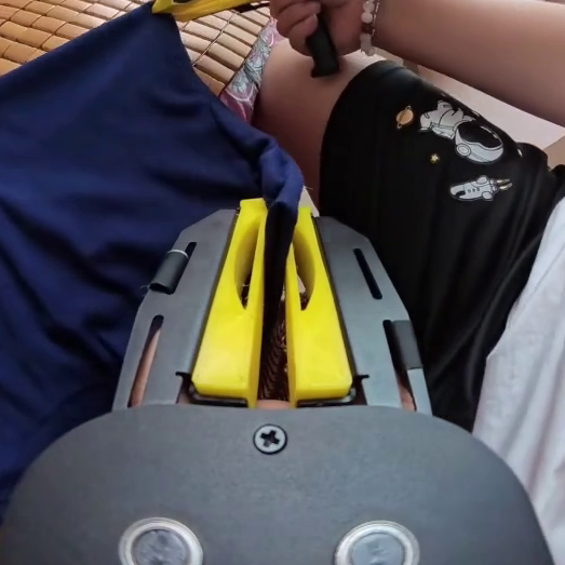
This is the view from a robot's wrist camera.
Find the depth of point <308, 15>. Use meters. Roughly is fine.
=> Roughly 0.17 meters
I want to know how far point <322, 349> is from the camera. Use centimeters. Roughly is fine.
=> Roughly 7 centimeters
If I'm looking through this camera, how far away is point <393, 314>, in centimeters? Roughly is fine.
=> Roughly 8 centimeters
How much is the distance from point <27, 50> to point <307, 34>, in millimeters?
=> Roughly 262 millimeters
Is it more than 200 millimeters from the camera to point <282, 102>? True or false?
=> True
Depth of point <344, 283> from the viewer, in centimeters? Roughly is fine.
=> Roughly 9 centimeters
